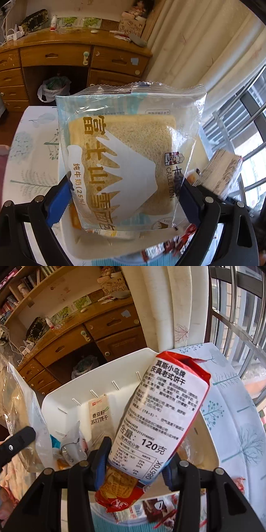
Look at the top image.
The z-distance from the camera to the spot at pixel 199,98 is 8.0 centimeters.
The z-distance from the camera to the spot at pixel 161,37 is 54.3 centimeters.
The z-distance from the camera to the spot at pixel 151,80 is 63.9 centimeters.
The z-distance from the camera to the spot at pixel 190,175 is 22.8 centimeters.
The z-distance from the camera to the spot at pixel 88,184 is 8.1 centimeters.
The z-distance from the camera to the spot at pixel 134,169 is 8.3 centimeters.
